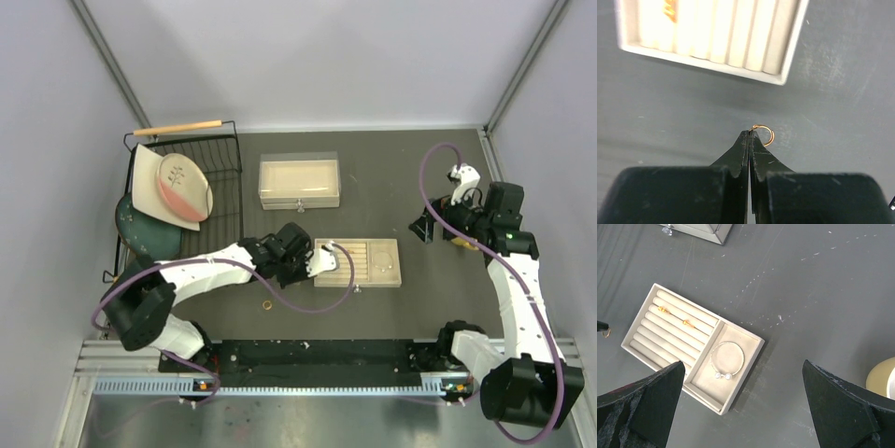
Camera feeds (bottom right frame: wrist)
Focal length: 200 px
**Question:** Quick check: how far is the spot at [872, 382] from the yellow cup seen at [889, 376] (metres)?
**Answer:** 0.059 metres.

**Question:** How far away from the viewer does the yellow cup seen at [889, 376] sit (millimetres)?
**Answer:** 196 millimetres.

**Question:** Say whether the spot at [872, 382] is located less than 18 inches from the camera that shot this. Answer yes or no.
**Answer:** Yes.

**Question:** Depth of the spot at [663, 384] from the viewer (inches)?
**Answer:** 4.4 inches.

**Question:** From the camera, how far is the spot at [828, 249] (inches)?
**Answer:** 12.9 inches.

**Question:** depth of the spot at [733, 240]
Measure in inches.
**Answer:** 14.7 inches.

